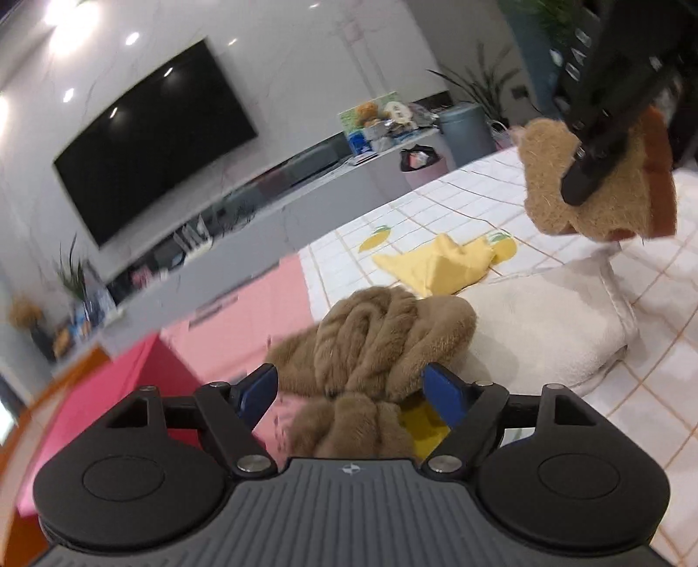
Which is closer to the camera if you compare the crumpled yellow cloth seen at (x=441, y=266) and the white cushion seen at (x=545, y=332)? The white cushion
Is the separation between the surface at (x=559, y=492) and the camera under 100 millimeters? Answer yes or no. Yes
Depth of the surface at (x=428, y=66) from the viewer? About 158.7 centimeters
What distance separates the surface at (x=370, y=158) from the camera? About 159.5 centimeters
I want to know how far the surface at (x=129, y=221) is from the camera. About 158.8 centimeters
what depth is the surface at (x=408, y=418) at About 20.0 centimeters
